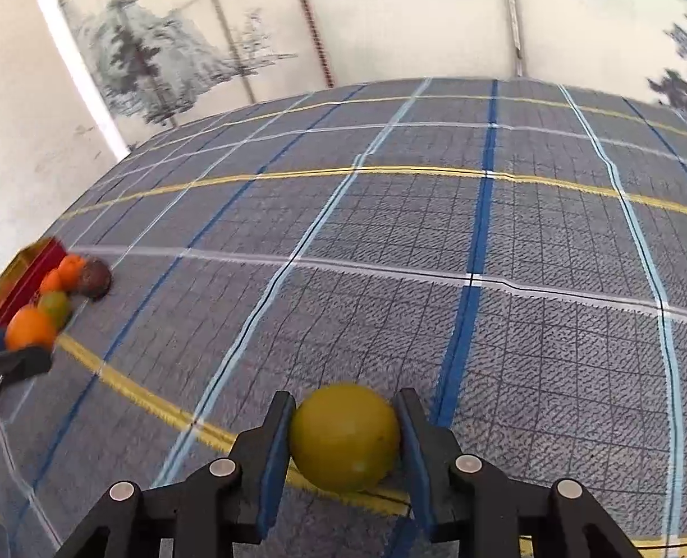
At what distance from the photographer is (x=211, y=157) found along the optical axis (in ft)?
1.387

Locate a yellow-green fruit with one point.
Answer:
(344,437)

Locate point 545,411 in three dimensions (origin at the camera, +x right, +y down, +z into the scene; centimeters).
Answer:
(7.5, 4.7, 10.5)

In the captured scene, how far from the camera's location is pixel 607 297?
0.428ft

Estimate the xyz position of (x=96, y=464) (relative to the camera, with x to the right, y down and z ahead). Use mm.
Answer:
(-136, 97, 132)

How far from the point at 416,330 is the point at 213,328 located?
11.1cm

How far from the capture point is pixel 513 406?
0.364 ft

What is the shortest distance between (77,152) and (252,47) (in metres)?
1.240

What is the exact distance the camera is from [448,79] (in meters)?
0.452

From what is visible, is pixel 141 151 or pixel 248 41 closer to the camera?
pixel 141 151

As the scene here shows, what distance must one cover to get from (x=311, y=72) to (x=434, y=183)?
0.858 meters

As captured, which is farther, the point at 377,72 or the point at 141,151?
the point at 377,72

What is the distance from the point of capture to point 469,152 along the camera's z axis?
0.839ft

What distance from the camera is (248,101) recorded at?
118.9 cm

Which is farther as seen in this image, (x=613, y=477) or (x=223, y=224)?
(x=223, y=224)

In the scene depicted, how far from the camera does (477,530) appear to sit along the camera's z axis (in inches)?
1.93

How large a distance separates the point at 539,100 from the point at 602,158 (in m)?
0.168

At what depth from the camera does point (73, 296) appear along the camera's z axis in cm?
27.1
